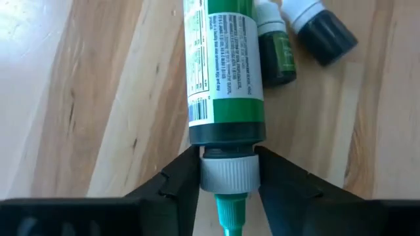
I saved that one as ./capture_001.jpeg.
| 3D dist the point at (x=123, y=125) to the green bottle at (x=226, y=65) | 0.071 m. |
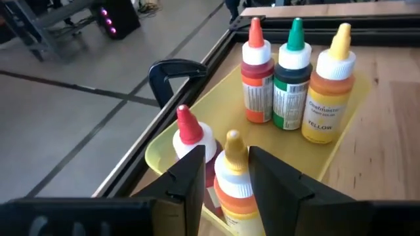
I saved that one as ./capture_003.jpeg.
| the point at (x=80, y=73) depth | 2.502 m. |
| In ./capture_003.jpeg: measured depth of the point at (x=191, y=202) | 0.063 m. |
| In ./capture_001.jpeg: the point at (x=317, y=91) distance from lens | 0.121 m. |
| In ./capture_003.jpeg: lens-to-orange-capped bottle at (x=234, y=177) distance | 0.111 m. |
